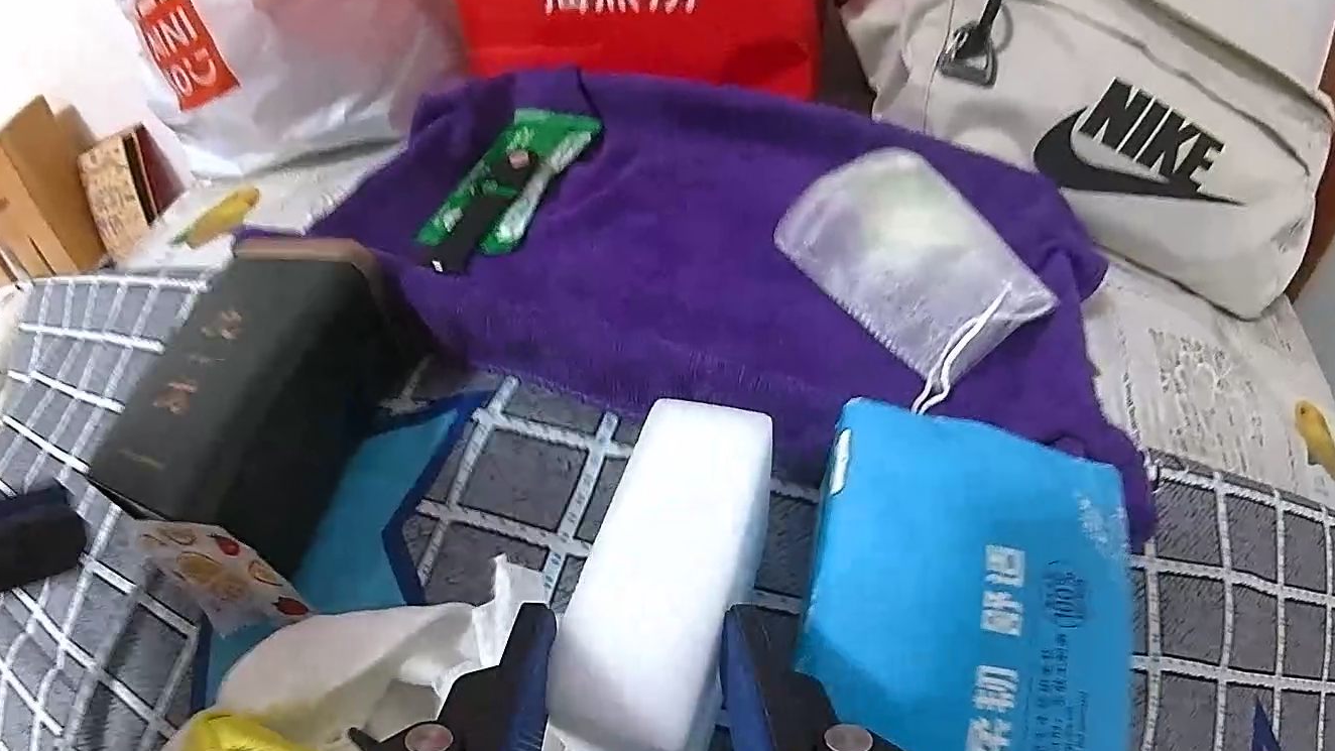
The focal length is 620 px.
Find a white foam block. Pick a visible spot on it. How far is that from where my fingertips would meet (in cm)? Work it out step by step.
Where the fingertips would meet: at (643, 635), depth ≈ 12.9 cm
White foam block: at (633, 681), depth ≈ 10.7 cm
Ahead = object depth − fingertip depth = 10.7 − 12.9 = -2.2 cm
Right of the fingertips ≈ -0.2 cm
Down from the fingertips ≈ 0.3 cm
Straight-line distance = √(ahead² + right² + down²) = √((-2.2)² + (-0.2)² + 0.3²) = 2.2 cm
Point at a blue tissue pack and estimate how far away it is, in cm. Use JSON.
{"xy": [964, 626], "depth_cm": 11.8}
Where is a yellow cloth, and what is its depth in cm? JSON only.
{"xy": [219, 740], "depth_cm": 11.1}
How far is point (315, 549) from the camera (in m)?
0.204
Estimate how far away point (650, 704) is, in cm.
10.5
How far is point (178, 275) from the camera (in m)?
0.280
